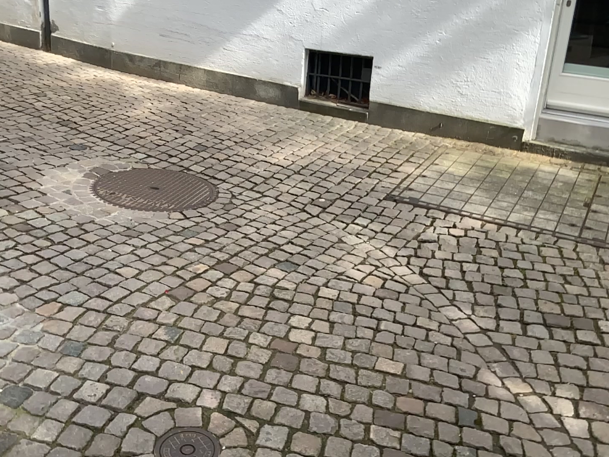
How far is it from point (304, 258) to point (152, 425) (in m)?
1.36

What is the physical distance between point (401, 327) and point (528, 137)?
104 inches

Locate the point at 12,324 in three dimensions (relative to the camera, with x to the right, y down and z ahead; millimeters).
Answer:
(-1068, 352, 2465)

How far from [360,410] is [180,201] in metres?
1.94

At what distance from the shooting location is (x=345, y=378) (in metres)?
2.39

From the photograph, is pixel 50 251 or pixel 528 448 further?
pixel 50 251

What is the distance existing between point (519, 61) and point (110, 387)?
368cm

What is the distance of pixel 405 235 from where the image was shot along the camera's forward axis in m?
3.59

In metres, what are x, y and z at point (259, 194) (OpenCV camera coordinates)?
(-0.27, -0.20, 3.99)

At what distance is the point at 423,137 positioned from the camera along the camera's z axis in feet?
16.3

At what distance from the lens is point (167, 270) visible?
2991mm

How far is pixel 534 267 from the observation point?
10.9ft

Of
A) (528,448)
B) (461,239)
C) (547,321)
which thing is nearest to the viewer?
(528,448)

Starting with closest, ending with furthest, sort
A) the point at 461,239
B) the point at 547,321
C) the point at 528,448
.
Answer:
1. the point at 528,448
2. the point at 547,321
3. the point at 461,239

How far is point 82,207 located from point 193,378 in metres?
1.61

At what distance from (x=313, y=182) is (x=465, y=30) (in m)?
1.65

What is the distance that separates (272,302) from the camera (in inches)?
111

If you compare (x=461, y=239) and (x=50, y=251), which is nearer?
(x=50, y=251)

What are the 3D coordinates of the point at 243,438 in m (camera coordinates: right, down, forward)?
(-0.18, 0.63, 2.06)

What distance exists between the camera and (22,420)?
2.03 meters

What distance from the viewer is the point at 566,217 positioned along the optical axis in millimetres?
3858

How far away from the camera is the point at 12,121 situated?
4.79 meters
